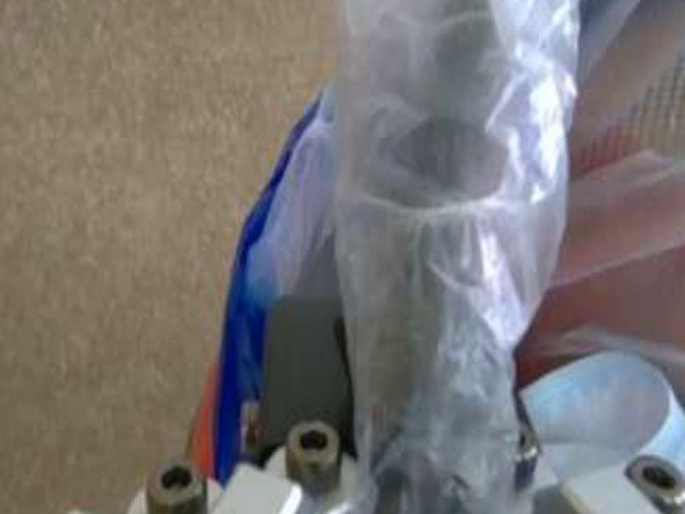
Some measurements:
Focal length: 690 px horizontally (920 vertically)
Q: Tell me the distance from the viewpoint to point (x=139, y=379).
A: 47.5 centimeters.
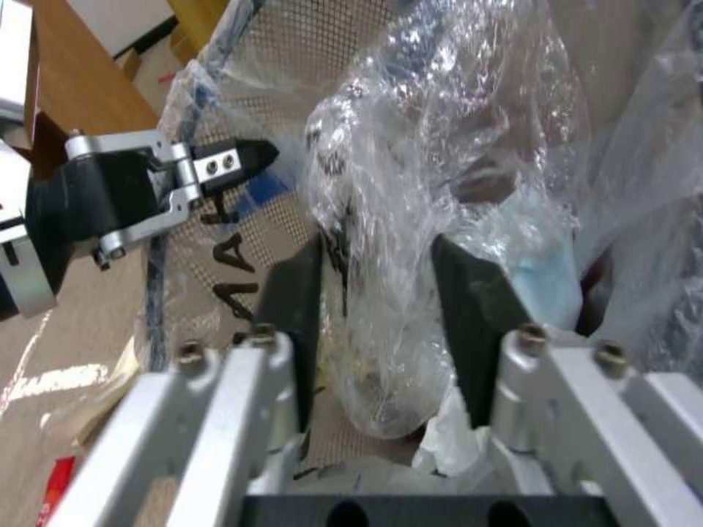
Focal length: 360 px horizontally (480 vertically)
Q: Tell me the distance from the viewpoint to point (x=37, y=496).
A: 77.4 centimeters.
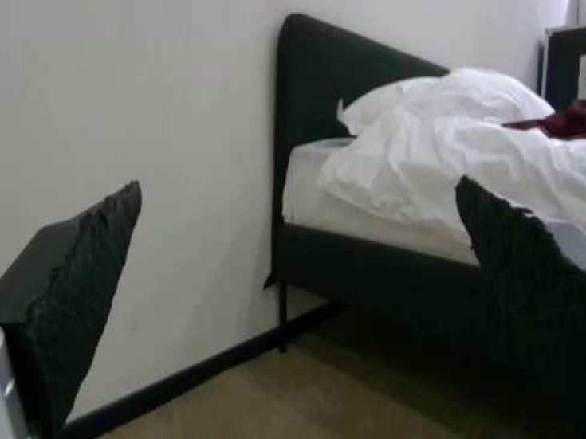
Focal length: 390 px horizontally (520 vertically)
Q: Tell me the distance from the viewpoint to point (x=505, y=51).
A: 272.8 centimeters.
